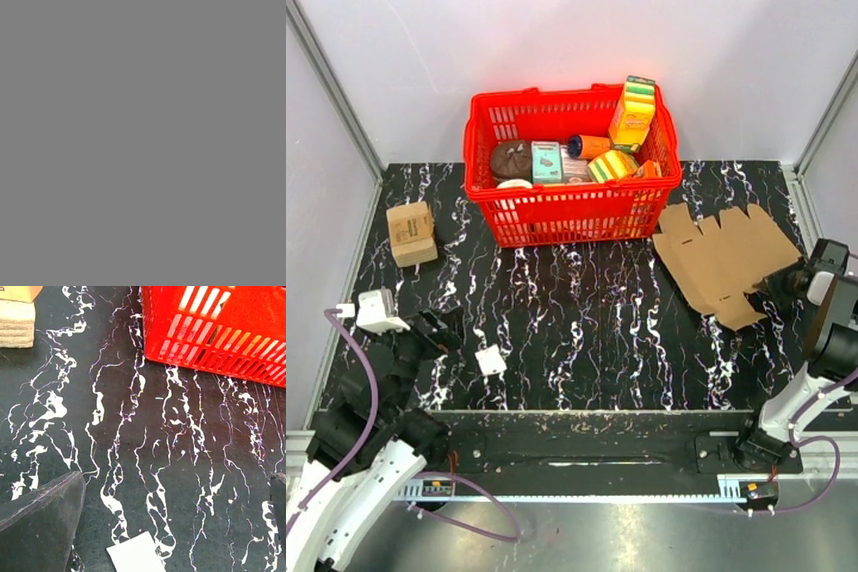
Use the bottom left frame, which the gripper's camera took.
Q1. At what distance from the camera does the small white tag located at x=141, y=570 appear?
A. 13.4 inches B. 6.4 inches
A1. A.

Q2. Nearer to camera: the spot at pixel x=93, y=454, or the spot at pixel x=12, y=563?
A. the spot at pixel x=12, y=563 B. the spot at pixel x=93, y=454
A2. A.

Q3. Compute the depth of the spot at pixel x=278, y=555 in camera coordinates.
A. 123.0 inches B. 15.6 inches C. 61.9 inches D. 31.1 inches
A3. B.

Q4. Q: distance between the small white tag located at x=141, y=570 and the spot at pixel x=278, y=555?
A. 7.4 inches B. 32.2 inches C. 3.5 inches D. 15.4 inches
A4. A.

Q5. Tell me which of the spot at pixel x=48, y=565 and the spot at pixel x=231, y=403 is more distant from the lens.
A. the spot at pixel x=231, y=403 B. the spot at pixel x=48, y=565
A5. A.

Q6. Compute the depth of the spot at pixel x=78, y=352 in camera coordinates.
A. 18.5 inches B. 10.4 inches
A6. A.

